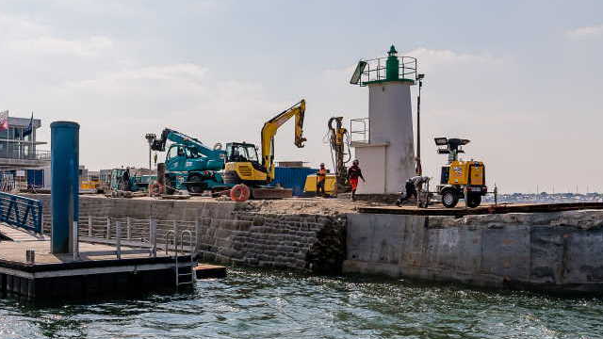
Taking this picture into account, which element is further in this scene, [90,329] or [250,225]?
[250,225]

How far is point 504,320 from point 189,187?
21.4 meters

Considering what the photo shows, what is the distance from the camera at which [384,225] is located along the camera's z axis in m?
18.8

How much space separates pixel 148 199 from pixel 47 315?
15.9m

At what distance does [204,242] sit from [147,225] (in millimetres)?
3154

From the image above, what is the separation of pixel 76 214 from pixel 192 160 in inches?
700

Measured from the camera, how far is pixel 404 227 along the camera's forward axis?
18.3 metres

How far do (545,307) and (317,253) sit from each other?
708 centimetres

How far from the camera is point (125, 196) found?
30.7 metres

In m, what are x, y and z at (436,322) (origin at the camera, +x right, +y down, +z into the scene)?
(2.37, 2.71, 12.08)

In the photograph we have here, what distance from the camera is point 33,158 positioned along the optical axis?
181ft

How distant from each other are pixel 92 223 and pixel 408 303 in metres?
15.5

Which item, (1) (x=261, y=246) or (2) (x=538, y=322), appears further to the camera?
(1) (x=261, y=246)

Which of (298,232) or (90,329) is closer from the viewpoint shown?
(90,329)

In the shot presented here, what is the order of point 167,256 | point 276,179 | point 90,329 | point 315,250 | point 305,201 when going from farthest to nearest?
point 276,179 → point 305,201 → point 315,250 → point 167,256 → point 90,329

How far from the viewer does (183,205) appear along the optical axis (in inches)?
975

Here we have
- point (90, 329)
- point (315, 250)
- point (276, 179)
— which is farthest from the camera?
point (276, 179)

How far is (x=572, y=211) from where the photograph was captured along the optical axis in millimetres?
16476

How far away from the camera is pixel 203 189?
31.7 metres

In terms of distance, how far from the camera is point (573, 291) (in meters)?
15.5

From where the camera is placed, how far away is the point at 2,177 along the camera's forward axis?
50.3 m

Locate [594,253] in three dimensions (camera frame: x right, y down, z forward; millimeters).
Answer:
(6511, 1911, 15757)

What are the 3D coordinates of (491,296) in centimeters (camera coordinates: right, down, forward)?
(414, 280, 1517)
